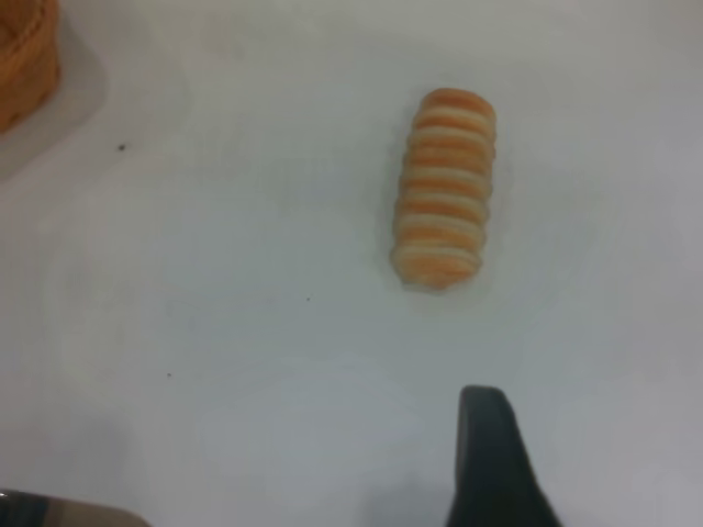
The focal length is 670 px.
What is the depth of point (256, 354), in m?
0.44
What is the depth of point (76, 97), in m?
0.50
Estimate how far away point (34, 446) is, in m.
0.42
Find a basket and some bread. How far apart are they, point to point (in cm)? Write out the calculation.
Basket: at (30, 71), depth: about 45.9 cm
Bread: at (445, 181), depth: about 44.0 cm
Offset across the image: about 29.1 cm
Depth offset = 45.9 - 44.0 = 1.9 cm
Distance = sqrt(offset across the image^2 + depth offset^2) = sqrt(29.1^2 + 1.9^2) = 29.2 cm
